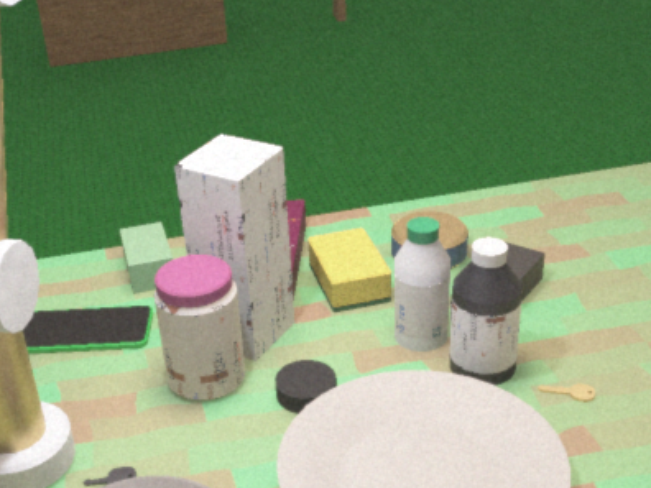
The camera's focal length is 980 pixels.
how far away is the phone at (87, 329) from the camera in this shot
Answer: 39.3 inches
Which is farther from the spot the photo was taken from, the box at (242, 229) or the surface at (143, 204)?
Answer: The surface at (143, 204)
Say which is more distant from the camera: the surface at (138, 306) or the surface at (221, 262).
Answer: The surface at (138, 306)
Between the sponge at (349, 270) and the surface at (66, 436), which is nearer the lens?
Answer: The surface at (66, 436)
